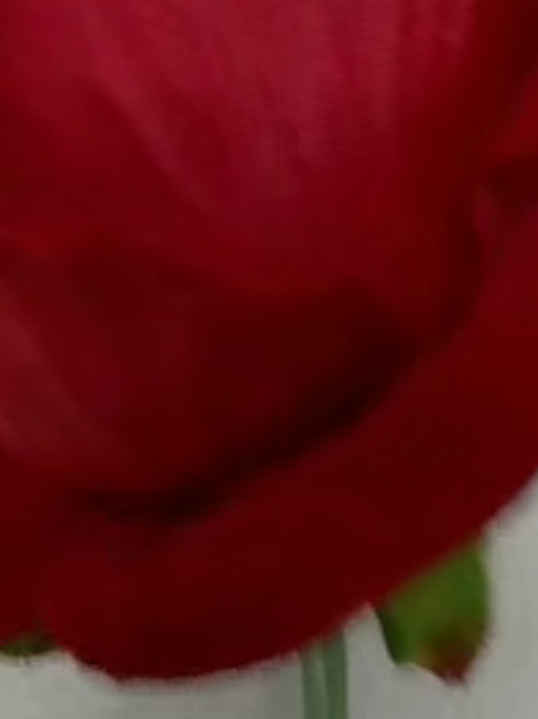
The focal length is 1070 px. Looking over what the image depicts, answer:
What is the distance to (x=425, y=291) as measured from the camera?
66 mm

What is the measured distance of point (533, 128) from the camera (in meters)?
0.07

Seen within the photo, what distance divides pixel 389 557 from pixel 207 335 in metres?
0.02

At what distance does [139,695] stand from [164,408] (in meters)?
0.08

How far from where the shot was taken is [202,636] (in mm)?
64

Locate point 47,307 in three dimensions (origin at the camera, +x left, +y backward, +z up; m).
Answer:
(0.013, -0.064, 0.003)

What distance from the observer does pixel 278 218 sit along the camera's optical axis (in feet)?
0.21

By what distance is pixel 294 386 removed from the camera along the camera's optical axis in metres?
0.07

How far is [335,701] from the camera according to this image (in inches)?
5.45

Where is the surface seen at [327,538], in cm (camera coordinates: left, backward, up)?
(-0.3, -6.2, -1.0)

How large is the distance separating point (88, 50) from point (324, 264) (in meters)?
0.02

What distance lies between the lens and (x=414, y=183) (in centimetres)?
6.7

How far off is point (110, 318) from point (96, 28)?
17mm

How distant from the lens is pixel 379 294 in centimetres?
6.5

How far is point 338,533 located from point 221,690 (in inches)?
3.24

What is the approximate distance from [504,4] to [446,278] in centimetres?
1.8

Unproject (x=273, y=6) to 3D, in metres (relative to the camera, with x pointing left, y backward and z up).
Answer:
(0.000, -0.061, 0.021)

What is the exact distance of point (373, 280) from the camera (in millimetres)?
65
